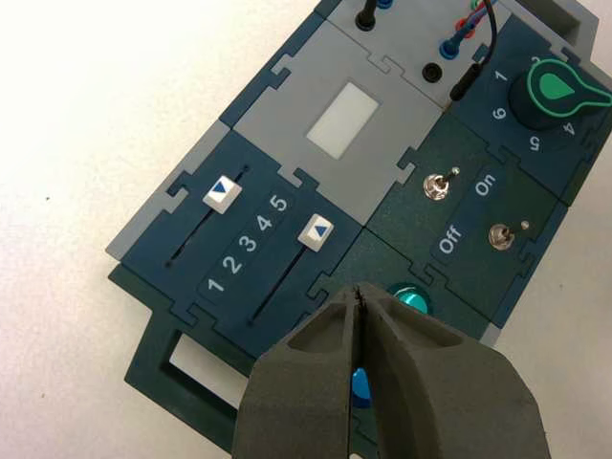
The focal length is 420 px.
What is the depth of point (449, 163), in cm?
27.3
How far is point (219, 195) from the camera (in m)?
0.23
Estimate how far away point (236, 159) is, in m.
0.25
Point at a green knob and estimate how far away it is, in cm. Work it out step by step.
Location: (554, 96)
Edges: (546, 59), (567, 117)
Size in the image = sqrt((567 - 546)**2 + (117 - 59)**2) = 62 px
Physical size ~ 4.2 cm
Distance from the camera = focal length * physical size / size in the image = 420 * 4.2 / 62 = 28.5 cm
